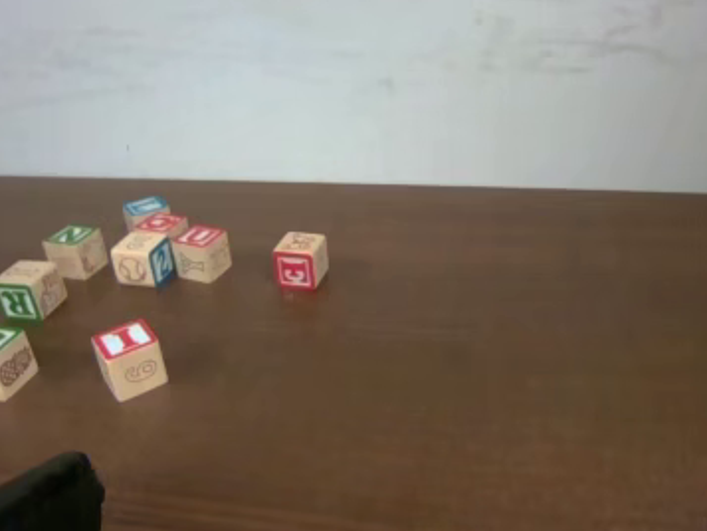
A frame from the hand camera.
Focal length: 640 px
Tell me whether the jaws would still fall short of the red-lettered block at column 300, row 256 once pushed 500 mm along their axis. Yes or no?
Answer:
No.
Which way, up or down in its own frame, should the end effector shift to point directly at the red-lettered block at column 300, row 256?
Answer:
Down.
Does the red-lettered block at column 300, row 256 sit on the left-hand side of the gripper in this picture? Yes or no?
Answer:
Yes.
